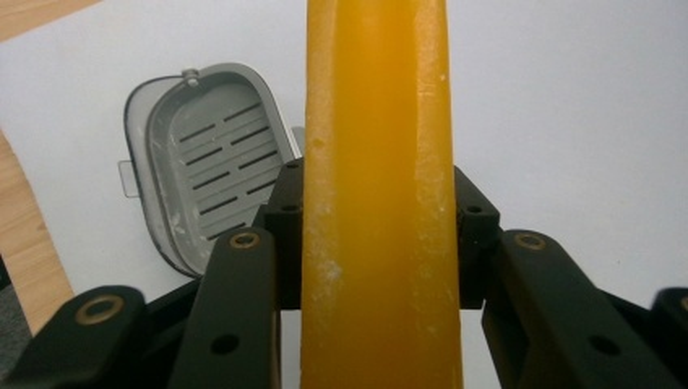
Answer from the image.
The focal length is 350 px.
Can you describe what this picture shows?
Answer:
A black gripper holds a yellow-orange bar-like object close to the camera, with a grey slotted dish resting on a white surface behind it.
What's the camera's distance to the grey soap dish at (x=206, y=166) (millimetres)? Digits only.
Answer:
213
Checking: how far is the point at (x=377, y=201) from my camera right now (millimetres)? Digits only.
Answer:
71
distance camera the spot at pixel (x=252, y=154)
[millimetres] Digits only.
Answer:
209
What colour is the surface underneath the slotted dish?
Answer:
White
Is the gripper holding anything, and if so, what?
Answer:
A yellow-orange bar-like object
